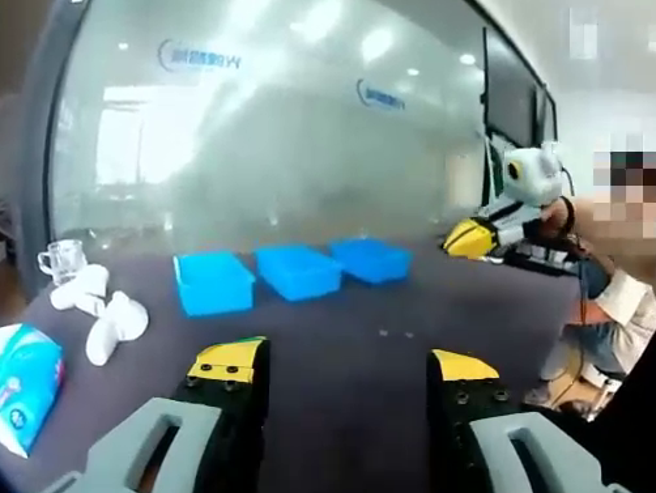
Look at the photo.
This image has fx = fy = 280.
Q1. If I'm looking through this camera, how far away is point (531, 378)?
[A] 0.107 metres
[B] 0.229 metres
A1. [B]

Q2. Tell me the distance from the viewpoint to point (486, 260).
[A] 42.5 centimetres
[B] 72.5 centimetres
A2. [B]

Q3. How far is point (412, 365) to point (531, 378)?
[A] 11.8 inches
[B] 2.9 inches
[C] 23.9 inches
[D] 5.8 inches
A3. [D]

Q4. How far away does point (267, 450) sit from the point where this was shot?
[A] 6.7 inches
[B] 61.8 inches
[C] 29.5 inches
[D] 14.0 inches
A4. [A]

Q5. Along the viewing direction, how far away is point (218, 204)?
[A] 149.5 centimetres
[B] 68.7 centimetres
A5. [B]

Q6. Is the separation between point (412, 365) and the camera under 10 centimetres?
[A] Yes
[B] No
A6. [B]

